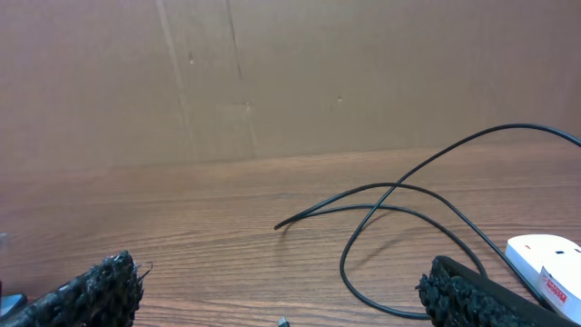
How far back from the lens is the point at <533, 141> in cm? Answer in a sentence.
The point at <533, 141> appears at a camera distance of 55.6cm.
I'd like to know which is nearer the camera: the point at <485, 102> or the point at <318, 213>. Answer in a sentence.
Comparing how far the point at <485, 102> and the point at <318, 213> are from the camera, the nearer is the point at <318, 213>.
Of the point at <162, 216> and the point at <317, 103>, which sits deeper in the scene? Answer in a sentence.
Measured from the camera, the farther of the point at <162, 216> and the point at <317, 103> is the point at <317, 103>.
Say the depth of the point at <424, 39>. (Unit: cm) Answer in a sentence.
The camera sees the point at <424, 39> at a depth of 52.4cm.
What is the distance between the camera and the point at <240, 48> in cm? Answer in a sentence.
The range from the camera to the point at <240, 48> is 57.6cm.
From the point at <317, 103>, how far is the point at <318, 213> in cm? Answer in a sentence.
The distance separating the point at <317, 103> and the point at <318, 213> is roughly 25.0cm.
